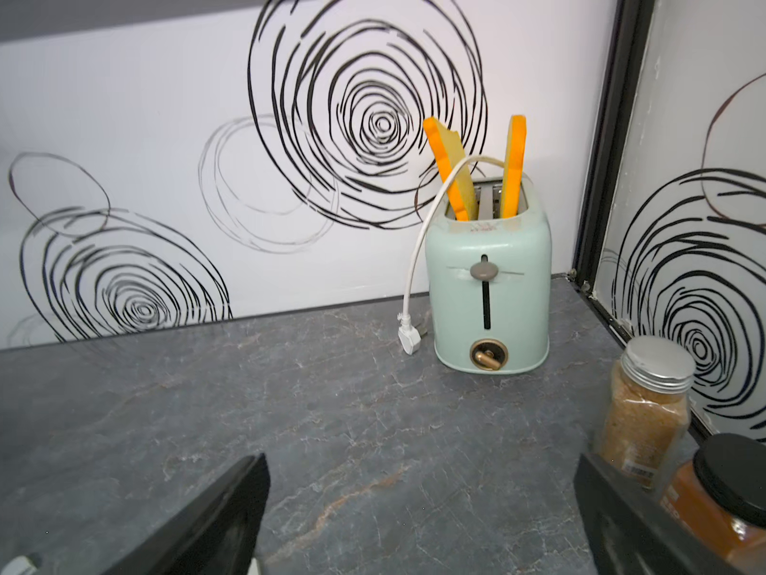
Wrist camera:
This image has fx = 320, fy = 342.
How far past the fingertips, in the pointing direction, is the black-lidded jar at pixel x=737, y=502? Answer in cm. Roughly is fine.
4 cm
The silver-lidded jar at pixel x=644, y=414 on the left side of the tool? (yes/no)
no
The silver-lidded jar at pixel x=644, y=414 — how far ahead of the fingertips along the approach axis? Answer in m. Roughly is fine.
0.11 m
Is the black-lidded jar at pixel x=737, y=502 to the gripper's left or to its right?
right
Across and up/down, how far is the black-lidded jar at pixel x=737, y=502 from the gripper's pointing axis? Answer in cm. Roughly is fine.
16 cm to the right, 8 cm down
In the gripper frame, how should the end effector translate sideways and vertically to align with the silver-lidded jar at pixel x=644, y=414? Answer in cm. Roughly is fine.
16 cm to the right, 9 cm down
